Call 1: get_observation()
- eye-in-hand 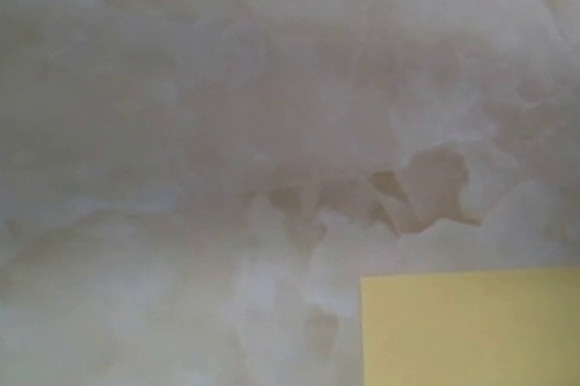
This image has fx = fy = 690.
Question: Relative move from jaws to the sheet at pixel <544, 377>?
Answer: 0.08 m right, 0.12 m down, 0.10 m forward.

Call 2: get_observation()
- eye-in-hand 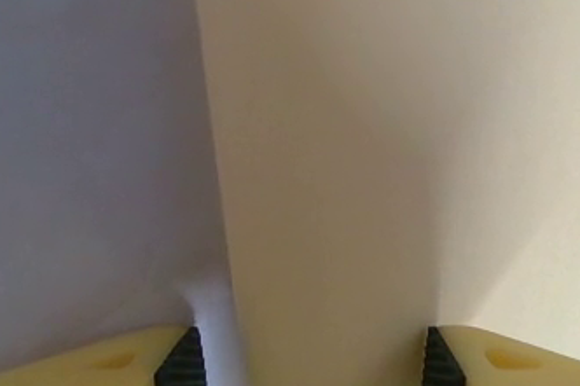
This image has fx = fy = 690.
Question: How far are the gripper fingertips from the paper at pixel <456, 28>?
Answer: 0.05 m.

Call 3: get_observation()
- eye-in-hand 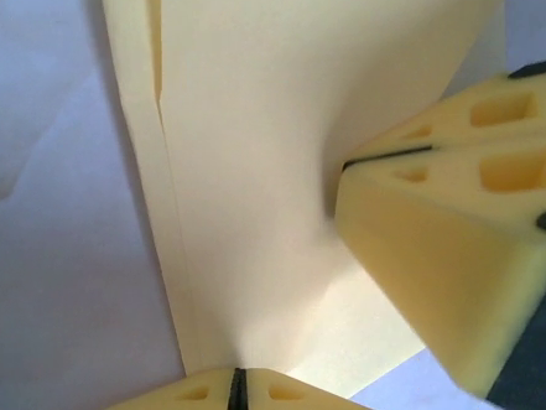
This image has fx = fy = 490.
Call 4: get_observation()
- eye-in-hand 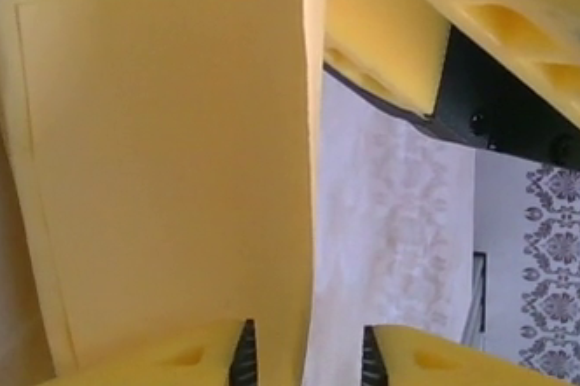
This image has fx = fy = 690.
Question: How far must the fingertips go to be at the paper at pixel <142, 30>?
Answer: 0.05 m.

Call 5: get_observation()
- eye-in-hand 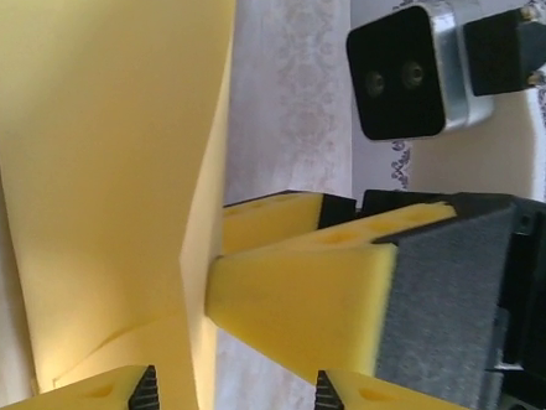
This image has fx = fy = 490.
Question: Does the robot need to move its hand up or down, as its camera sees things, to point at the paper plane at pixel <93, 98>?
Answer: Up.

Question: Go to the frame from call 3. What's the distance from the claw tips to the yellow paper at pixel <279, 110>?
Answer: 0.05 m.

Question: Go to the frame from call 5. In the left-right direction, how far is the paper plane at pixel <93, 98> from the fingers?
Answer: 0.04 m left.

